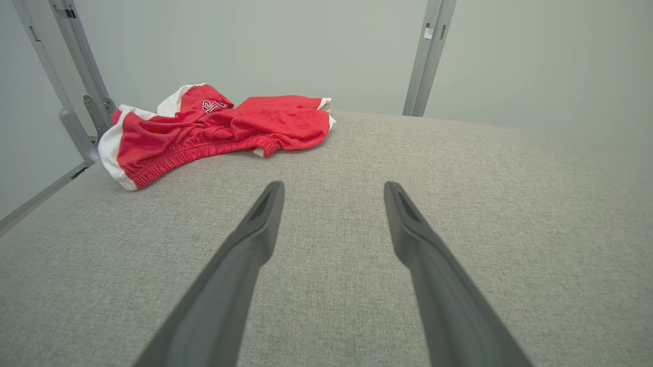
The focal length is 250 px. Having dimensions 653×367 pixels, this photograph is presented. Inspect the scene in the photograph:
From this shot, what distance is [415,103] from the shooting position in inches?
30.53

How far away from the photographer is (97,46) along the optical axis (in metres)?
0.715

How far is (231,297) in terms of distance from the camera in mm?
64

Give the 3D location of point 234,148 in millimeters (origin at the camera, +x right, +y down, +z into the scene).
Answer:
(-113, -34, 308)

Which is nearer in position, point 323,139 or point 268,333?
point 268,333

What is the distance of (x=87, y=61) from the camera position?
2.370 feet

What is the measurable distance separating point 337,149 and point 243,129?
0.122m

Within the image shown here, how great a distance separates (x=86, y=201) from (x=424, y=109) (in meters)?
0.813

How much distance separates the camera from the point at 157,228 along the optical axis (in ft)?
0.731

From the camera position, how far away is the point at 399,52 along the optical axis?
688 millimetres

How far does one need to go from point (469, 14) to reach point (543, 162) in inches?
19.87

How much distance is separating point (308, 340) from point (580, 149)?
1.650 feet

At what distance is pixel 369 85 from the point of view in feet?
2.443

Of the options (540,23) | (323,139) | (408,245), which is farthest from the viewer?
(540,23)

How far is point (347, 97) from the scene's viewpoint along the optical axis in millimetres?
768

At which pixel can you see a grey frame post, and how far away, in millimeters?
[84,74], 735 millimeters

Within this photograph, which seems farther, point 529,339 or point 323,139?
point 323,139

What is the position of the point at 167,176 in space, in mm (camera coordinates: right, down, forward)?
(-182, 1, 281)
